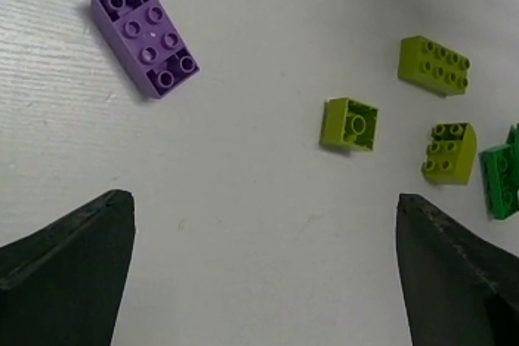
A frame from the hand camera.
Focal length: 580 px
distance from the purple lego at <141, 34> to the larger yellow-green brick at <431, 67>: 9 inches.
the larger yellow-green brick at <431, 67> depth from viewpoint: 18 inches.
